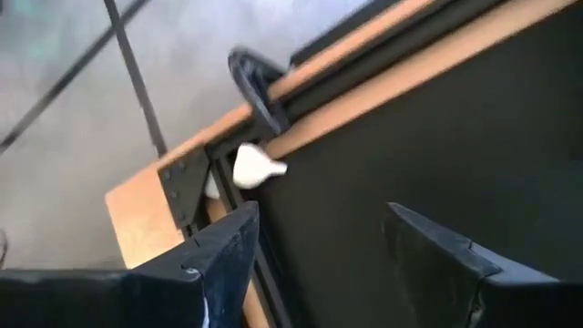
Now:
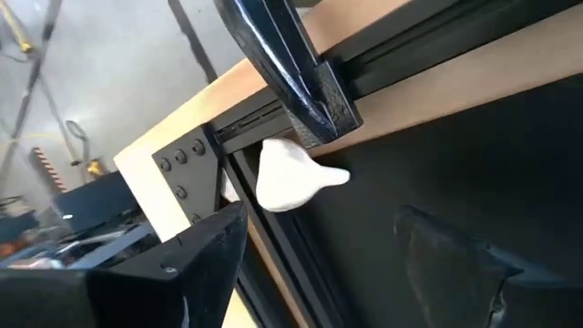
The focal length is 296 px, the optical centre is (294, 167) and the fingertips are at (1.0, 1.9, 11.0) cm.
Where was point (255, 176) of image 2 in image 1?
[232, 171]
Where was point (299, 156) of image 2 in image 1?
[260, 152]
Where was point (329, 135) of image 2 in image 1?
[276, 133]
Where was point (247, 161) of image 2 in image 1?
[227, 162]
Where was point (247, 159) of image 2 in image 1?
[228, 161]
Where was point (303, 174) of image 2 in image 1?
[261, 163]
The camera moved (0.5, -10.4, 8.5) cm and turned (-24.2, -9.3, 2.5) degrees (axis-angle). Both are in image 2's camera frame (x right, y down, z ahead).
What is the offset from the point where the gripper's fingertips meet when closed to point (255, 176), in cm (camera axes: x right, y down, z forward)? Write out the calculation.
Same point in image 1: (232, 171)
Lens distortion: small
Without the rotation = (232, 171) rotated by (24.2, 9.3, -2.5) degrees = (276, 42)
Parallax in y = 42 - 176 = -134 px
Pixels from centre = 42 - 167 = -125 px
Depth = (focal length · move down - pixels from centre · move ahead) / parallax = (296 · (-10.4) - (-125) · 8.5) / (-134) = (-3078.4 - (-1062.5)) / (-134) = -2015.9 / (-134) = 15.0 cm
Right of the camera = (x - centre x) · depth / focal length = (255 - 294) · 15.0 / 296 = -2.0 cm
Down from the camera = (y - centre y) · depth / focal length = (176 - 167) · 15.0 / 296 = 0.5 cm
From the fingertips = (right, down, depth) - fingertips = (-2.0, 0.5, 15.0) - (1.0, 1.9, 11.0) = (-3.0, -1.4, 4.0) cm
Between the fingers? no
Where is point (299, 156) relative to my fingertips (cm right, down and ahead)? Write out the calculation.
Same point in image 1: (260, 152)
Lens distortion: small
Without the rotation = (260, 152) rotated by (24.2, 9.3, -2.5) degrees = (304, 16)
Parallax in y = 16 - 156 = -140 px
Pixels from centre = 16 - 167 = -151 px
Depth = (focal length · move down - pixels from centre · move ahead) / parallax = (296 · (-10.4) - (-151) · 8.5) / (-140) = (-3078.4 - (-1283.5)) / (-140) = -1794.9 / (-140) = 12.8 cm
Right of the camera = (x - centre x) · depth / focal length = (299 - 294) · 12.8 / 296 = 0.2 cm
Down from the camera = (y - centre y) · depth / focal length = (156 - 167) · 12.8 / 296 = -0.5 cm
From the fingertips = (right, down, depth) - fingertips = (0.2, -0.5, 12.8) - (1.0, 1.9, 11.0) = (-0.8, -2.4, 1.8) cm
Between the fingers? no
